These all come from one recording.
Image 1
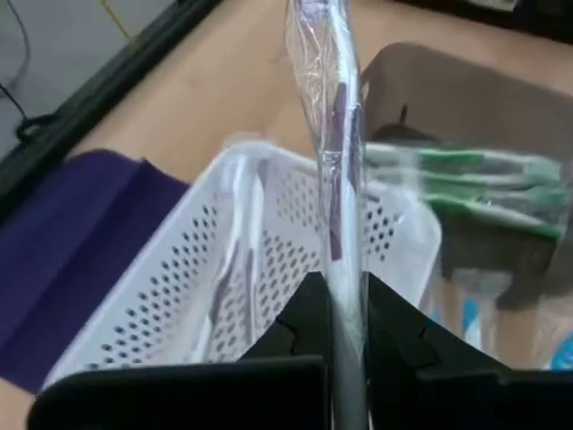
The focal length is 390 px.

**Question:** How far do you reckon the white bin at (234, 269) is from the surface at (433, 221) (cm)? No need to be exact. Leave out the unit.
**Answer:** 12

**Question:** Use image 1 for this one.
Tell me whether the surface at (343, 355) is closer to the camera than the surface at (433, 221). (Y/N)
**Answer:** Y.

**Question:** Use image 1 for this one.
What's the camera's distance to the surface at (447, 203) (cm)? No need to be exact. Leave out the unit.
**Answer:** 28

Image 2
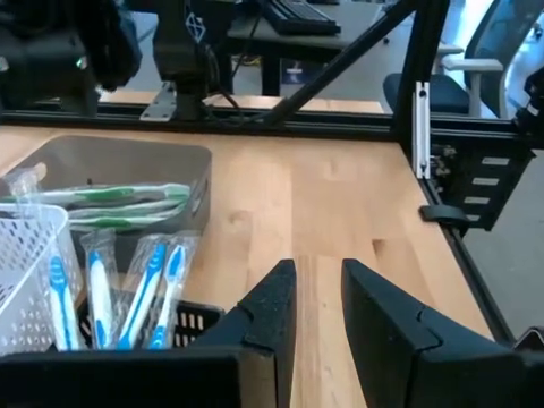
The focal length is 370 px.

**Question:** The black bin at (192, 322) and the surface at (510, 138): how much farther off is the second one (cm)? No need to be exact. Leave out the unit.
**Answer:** 32

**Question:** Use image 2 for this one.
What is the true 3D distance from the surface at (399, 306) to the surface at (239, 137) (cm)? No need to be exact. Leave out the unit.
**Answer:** 57

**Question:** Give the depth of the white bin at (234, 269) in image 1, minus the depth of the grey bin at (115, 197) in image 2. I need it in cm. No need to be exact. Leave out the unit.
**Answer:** -17

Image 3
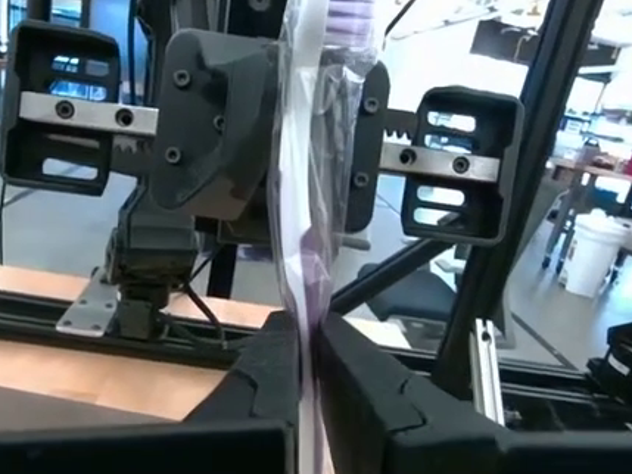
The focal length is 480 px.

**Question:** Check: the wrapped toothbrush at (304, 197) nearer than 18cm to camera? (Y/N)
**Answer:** Y.

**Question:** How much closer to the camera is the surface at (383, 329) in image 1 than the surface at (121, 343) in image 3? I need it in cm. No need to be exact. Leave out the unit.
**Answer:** 41

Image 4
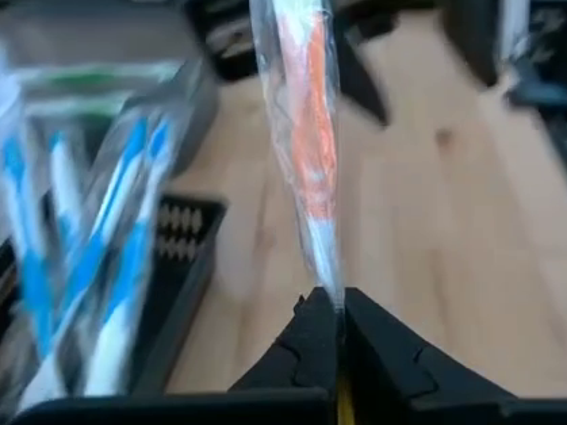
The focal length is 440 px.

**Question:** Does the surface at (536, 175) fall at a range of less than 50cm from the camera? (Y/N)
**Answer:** Y.

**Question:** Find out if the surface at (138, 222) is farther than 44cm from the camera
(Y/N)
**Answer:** N.

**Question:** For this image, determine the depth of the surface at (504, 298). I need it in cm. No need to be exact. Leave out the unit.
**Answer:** 26

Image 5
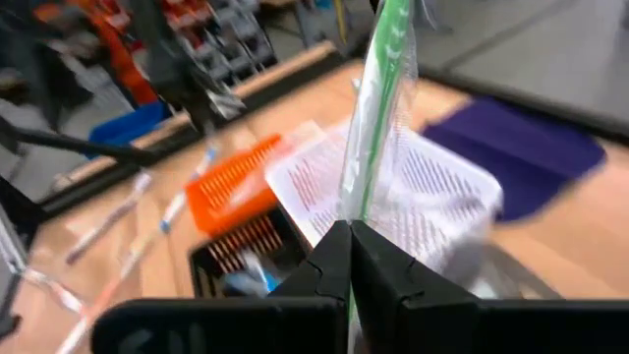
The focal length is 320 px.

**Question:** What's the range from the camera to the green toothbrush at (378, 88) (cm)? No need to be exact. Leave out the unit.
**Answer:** 11

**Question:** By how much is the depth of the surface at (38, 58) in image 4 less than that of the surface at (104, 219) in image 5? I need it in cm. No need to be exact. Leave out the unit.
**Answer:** 11

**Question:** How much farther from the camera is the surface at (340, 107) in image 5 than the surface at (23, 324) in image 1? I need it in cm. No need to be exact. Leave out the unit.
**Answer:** 29

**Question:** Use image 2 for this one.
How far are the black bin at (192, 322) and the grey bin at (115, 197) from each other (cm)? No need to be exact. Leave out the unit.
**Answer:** 19

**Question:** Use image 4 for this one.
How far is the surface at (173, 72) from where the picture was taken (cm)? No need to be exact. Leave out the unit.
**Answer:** 40

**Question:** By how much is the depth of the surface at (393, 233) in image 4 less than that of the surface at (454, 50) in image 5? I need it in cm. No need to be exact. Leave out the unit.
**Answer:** 216

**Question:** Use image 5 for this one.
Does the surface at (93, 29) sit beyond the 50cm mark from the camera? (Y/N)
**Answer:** N.

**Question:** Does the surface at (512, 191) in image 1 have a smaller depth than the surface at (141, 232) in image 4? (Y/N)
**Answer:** N.

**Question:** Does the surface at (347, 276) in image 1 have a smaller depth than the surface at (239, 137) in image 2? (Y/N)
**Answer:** Y.

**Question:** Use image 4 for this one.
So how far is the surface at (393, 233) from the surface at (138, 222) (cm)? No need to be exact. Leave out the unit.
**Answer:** 17

